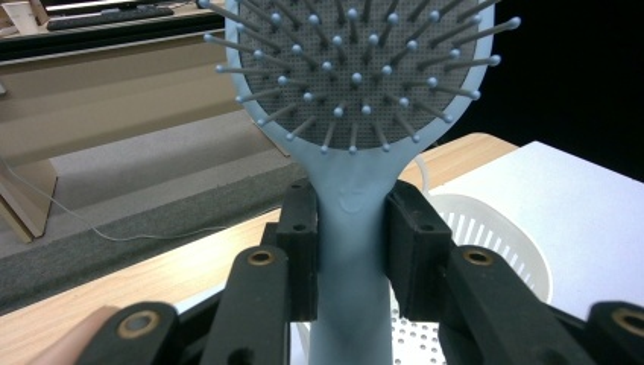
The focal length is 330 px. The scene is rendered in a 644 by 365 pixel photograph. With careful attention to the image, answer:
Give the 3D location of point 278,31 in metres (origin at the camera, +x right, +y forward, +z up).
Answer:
(-0.011, 0.081, 0.038)

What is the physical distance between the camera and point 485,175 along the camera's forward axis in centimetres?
44.9

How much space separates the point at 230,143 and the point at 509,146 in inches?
70.13

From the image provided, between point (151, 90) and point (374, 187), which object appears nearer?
point (374, 187)

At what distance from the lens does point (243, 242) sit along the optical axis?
399mm

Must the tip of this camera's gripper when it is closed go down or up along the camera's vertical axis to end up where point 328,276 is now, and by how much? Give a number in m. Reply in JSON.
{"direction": "down", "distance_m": 0.020}

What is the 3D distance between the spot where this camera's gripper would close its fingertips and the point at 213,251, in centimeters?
31.7

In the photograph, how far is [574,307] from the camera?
0.935 ft

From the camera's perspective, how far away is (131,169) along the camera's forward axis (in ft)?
6.185

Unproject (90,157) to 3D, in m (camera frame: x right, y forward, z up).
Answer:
(-1.438, 2.028, 0.156)

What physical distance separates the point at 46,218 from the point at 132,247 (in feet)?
1.765

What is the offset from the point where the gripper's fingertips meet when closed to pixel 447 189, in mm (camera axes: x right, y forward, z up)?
(154, 319, -1)

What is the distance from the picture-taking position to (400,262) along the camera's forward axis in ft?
0.280

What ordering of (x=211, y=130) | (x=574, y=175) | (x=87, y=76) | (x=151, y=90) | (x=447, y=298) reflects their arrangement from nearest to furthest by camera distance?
(x=447, y=298) < (x=574, y=175) < (x=87, y=76) < (x=151, y=90) < (x=211, y=130)

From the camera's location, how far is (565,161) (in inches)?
18.29

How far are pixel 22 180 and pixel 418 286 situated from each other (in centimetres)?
192.9

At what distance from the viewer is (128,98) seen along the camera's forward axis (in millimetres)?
1352

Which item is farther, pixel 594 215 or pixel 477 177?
pixel 477 177

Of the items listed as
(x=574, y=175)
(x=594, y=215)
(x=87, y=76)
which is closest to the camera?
(x=594, y=215)

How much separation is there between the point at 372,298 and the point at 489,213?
183 mm

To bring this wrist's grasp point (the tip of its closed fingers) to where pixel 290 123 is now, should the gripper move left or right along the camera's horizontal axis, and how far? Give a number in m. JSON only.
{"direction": "left", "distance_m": 0.018}

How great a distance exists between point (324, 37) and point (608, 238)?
1.364 ft

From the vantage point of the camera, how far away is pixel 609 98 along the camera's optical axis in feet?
2.467

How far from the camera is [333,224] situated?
0.093 m

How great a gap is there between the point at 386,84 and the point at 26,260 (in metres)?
1.783

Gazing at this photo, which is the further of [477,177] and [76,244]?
[76,244]

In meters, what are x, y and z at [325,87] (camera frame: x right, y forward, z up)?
(0.001, 0.084, 0.024)
